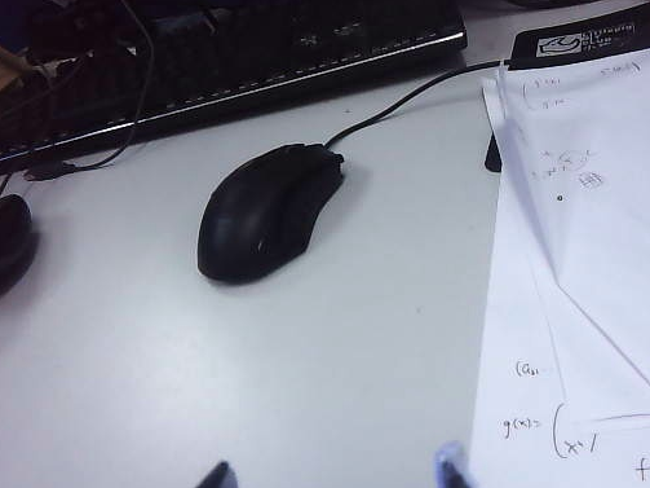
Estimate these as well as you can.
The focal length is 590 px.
(1) Is the mouse near <261, 211> small enough across to fit a 30 millimetres opening?
Solution: Nope.
(2) What is the distance between the camera and the mouse near <261, 211> in millimetres?
Solution: About 331 millimetres.
